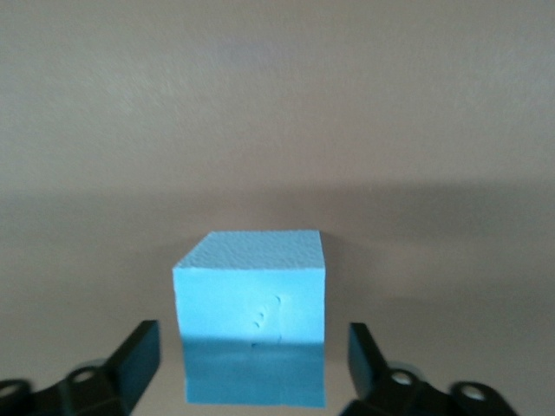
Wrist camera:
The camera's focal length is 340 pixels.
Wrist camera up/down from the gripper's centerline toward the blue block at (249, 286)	up
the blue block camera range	12.8 centimeters
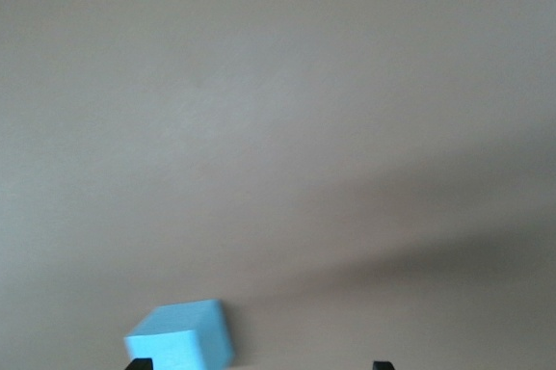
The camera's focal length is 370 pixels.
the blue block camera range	27.8 centimeters
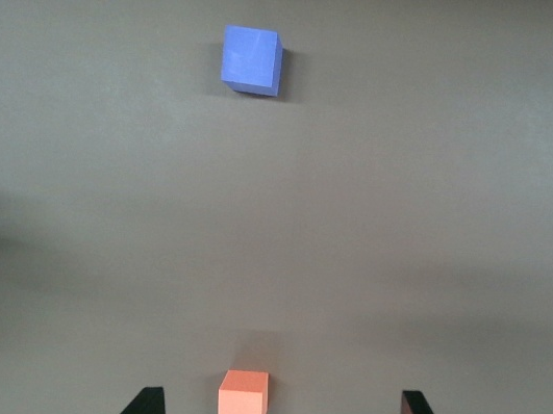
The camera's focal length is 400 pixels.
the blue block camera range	45.3 centimeters
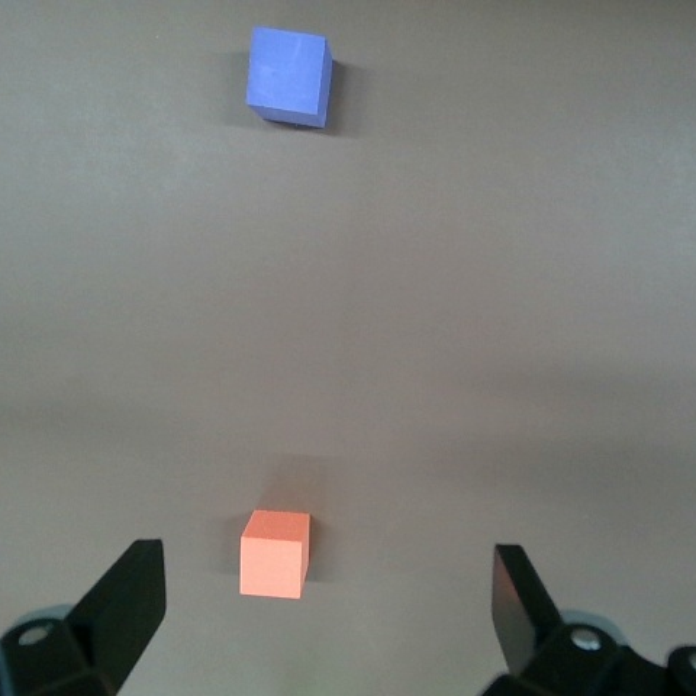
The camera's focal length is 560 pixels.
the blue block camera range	45.0 centimeters
